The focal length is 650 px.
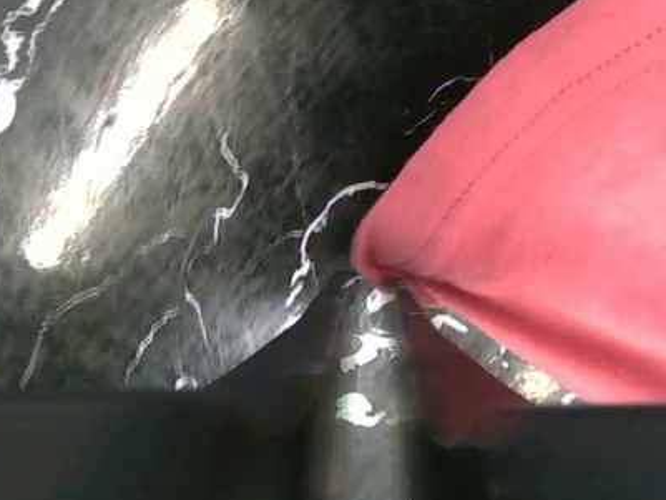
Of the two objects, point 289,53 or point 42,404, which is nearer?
point 42,404

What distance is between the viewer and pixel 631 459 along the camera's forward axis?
0.032 meters

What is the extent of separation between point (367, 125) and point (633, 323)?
84 mm

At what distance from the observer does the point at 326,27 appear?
144 millimetres

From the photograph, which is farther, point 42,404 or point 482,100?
point 482,100

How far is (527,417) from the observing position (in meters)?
0.040

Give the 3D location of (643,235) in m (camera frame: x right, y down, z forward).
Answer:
(0.076, -0.004, 0.153)

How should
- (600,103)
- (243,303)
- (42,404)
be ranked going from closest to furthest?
1. (42,404)
2. (600,103)
3. (243,303)

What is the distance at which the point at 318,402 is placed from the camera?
0.096m

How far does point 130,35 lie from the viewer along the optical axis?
0.145 meters

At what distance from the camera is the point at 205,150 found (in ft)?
0.505

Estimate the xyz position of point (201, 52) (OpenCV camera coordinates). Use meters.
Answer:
(-0.029, -0.045, 0.146)

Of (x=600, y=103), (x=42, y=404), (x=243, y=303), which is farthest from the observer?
(x=243, y=303)

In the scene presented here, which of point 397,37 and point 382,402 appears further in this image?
point 382,402

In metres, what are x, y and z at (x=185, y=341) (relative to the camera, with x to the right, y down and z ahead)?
(-0.038, 0.023, 0.171)

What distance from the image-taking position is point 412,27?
0.144 m

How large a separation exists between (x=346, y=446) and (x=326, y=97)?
0.096 m

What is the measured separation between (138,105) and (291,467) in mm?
103

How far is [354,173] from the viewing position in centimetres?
15.6

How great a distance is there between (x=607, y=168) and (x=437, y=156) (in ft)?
0.133

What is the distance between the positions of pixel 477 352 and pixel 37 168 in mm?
119

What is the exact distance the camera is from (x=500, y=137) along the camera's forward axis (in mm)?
146

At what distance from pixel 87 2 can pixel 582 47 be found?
0.110 metres
